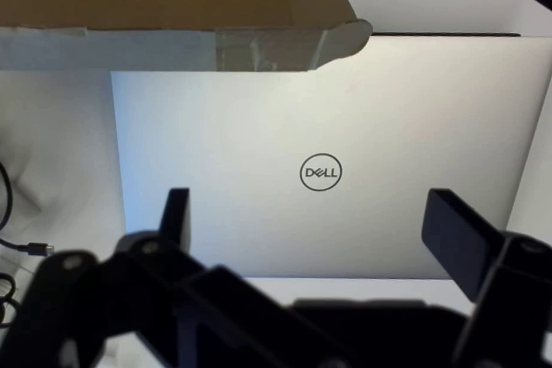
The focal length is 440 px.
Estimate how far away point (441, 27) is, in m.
0.39
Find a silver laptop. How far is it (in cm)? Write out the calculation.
Pixel: (334, 130)
Endpoints: (119, 158), (526, 158)
Span in pixels = 526 - 119 = 407 px
Physical span ≈ 33.6 cm
Distance from the camera = focal length × physical span / span in pixels = 440 × 33.6 / 407 = 36.3 cm
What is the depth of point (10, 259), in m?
0.43
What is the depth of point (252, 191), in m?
0.37
